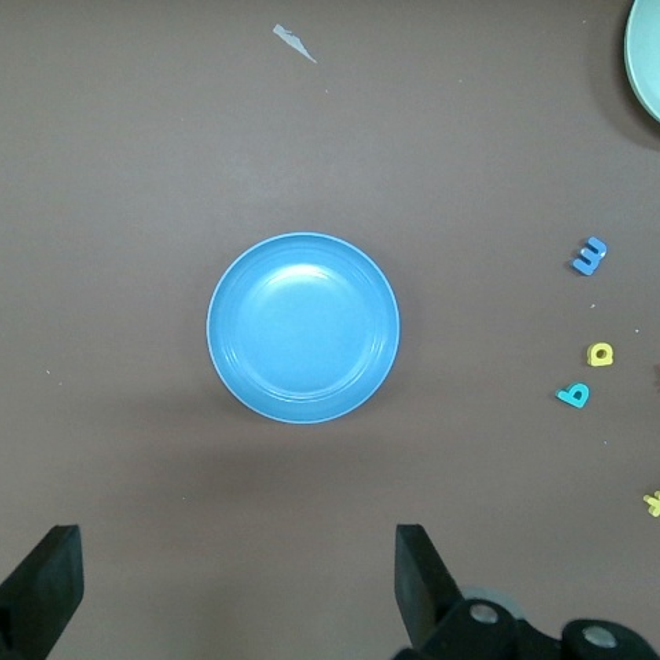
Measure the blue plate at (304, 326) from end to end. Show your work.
True span ≈ 19.6 cm
Opposite edges: (235, 395), (370, 260)
Span in pixels = sqrt((370 - 235)^2 + (395 - 260)^2) = 191 px
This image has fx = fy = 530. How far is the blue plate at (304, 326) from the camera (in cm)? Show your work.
Depth = focal length * true span / span in pixels = 530 * 19.6 / 191 = 54.4 cm
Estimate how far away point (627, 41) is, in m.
0.525
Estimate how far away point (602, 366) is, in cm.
57.9
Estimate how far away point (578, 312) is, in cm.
57.1
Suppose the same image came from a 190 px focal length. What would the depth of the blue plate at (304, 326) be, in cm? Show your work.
Depth = focal length * true span / span in pixels = 190 * 19.6 / 191 = 19.5 cm
